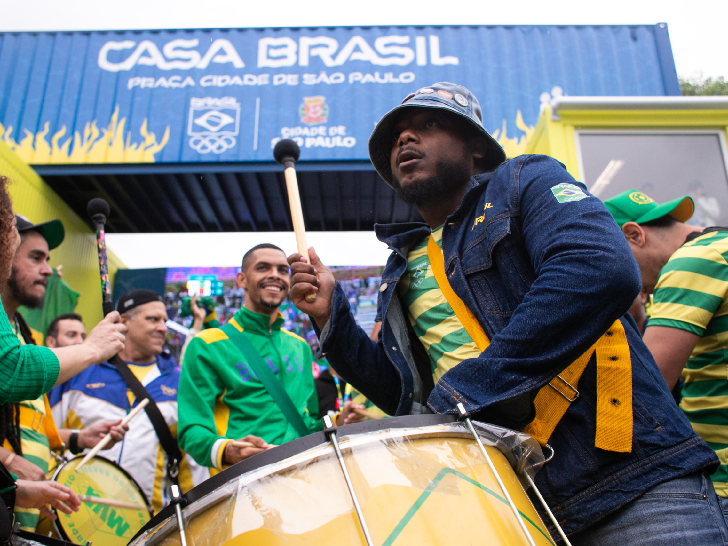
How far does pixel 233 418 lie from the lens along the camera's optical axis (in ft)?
9.96

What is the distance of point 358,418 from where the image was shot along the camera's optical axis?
3235mm

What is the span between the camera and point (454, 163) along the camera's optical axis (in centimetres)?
185

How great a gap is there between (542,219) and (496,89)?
24.7 ft

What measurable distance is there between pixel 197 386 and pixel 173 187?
6.47 m

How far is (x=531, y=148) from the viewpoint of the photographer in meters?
5.34

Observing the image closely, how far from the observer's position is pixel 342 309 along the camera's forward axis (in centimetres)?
171

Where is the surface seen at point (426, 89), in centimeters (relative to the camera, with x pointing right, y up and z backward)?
(24, 71, -196)

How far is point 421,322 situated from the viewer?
176 centimetres

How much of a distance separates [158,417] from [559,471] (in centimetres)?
324

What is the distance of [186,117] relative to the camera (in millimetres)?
7964

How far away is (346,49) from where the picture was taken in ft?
27.9

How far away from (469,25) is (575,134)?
502 cm

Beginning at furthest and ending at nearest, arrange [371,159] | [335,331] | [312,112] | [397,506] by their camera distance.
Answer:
[312,112] > [371,159] > [335,331] > [397,506]

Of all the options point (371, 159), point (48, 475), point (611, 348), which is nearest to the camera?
point (611, 348)

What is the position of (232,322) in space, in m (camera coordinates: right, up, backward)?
(-0.91, -0.34, -3.49)

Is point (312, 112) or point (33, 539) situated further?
point (312, 112)

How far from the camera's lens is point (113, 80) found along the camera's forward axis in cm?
817

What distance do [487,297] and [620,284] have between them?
40 centimetres

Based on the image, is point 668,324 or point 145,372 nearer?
point 668,324

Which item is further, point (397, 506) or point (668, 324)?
point (668, 324)

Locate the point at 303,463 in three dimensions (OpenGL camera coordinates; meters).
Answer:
(-0.13, -0.41, -1.08)

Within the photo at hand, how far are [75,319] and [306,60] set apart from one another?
5.47m
